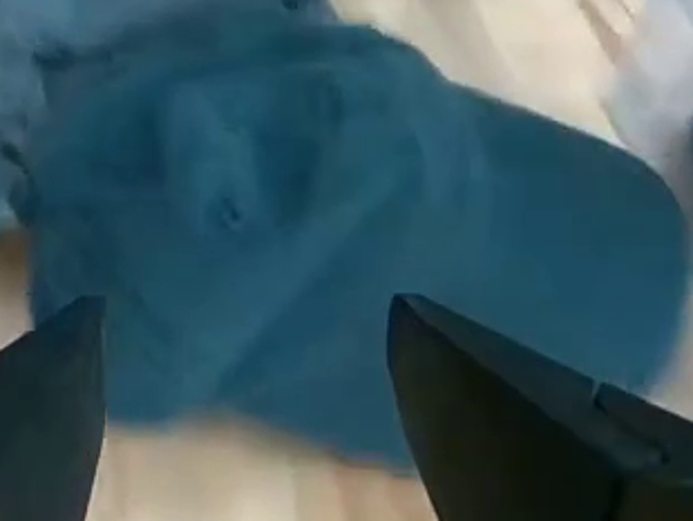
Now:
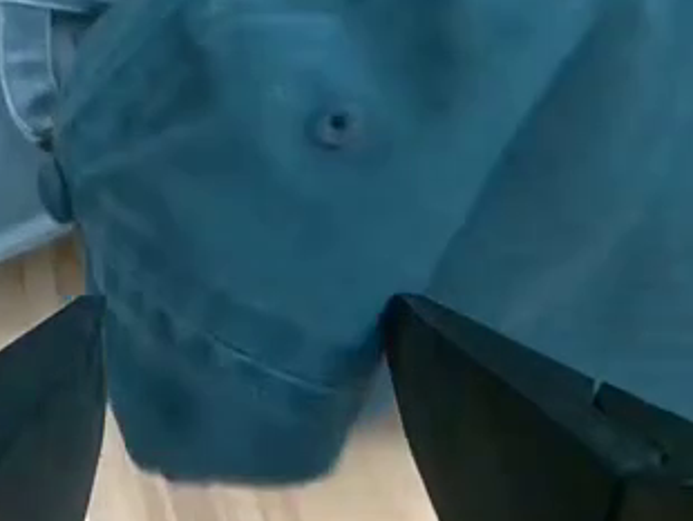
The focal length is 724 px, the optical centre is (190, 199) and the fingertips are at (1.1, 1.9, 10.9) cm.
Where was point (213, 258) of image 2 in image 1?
[135, 268]
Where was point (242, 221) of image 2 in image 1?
[160, 251]
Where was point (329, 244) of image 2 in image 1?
[208, 281]
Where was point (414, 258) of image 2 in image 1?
[255, 304]
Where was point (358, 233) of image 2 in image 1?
[227, 280]
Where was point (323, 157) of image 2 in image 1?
[221, 232]
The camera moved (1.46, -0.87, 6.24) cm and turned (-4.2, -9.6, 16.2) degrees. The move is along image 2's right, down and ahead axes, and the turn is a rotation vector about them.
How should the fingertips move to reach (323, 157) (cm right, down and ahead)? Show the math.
Same point in image 1: (221, 232)
Lens distortion: too large to triangulate
Estimated depth ≈ 11.1 cm
Right of the camera = (x - centre x) * depth / focal length = (323 - 190) * 11.1 / 724 = 2.0 cm
Down from the camera = (y - centre y) * depth / focal length = (157 - 199) * 11.1 / 724 = -0.6 cm
From the fingertips = (right, down, depth) - fingertips = (2.0, -0.6, 11.1) - (1.1, 1.9, 10.9) = (0.9, -2.5, 0.2) cm
Between the fingers? no
